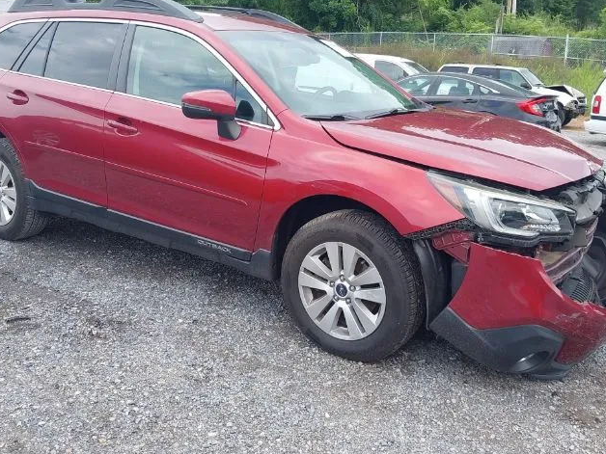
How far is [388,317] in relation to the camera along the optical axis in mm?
3237

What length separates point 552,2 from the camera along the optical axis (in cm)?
4584

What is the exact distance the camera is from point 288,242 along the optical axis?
146 inches

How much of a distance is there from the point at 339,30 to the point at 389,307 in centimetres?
3537

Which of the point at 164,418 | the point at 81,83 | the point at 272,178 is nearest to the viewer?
the point at 164,418

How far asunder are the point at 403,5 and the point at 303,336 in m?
37.0

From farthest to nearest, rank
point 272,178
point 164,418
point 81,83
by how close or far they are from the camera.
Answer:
point 81,83, point 272,178, point 164,418

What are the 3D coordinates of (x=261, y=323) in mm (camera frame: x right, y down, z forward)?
(-243, 558, 3923)

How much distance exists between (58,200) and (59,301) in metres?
0.83

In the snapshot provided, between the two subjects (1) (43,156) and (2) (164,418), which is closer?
(2) (164,418)

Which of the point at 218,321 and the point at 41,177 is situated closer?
the point at 218,321

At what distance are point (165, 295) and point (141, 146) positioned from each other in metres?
0.94

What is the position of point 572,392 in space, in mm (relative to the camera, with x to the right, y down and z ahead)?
(1317, 809, 3317)

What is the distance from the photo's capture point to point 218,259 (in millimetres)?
3918

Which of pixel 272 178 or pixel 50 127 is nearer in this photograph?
pixel 272 178

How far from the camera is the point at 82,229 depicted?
18.0ft

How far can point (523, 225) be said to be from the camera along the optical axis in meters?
2.97

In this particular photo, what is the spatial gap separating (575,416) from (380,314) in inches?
39.0

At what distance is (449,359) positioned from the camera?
141 inches

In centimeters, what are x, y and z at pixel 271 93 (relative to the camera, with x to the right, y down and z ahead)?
(-17, -74, 368)

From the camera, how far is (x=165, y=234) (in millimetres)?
4095

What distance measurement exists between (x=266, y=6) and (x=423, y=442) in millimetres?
35337

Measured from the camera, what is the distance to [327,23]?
36.2m
